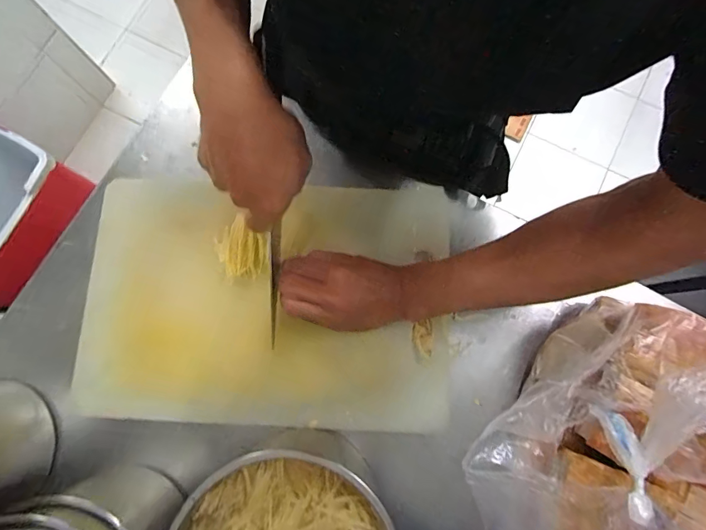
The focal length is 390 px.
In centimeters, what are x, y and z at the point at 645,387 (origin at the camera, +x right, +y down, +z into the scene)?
(24.0, 10.1, 32.2)

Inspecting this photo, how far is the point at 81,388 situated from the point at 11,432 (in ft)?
0.215

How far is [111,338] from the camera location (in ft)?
1.397

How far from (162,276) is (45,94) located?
120.4cm

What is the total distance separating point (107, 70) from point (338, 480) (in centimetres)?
168.0

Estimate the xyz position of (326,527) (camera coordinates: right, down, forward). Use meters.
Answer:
(-0.020, 0.202, 0.302)

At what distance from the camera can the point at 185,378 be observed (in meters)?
0.413

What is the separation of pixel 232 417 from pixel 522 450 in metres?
0.268

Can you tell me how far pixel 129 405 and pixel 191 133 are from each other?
311 millimetres

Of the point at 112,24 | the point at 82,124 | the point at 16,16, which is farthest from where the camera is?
the point at 112,24

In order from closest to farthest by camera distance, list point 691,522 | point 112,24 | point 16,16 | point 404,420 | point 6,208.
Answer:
point 691,522, point 404,420, point 16,16, point 6,208, point 112,24

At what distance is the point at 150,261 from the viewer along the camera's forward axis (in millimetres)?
447

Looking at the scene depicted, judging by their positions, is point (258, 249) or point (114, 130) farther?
point (114, 130)

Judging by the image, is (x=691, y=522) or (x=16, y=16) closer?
(x=691, y=522)

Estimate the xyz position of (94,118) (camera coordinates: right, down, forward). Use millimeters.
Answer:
(-929, -527, 1405)

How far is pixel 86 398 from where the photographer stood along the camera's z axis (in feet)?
1.337

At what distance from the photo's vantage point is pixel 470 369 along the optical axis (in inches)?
16.55

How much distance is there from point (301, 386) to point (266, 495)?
10.7cm

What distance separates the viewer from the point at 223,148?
0.286 meters

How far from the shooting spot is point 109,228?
446 millimetres

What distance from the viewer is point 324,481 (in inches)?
12.39

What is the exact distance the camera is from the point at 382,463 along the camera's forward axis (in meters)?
0.416

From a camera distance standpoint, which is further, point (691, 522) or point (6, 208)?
point (6, 208)
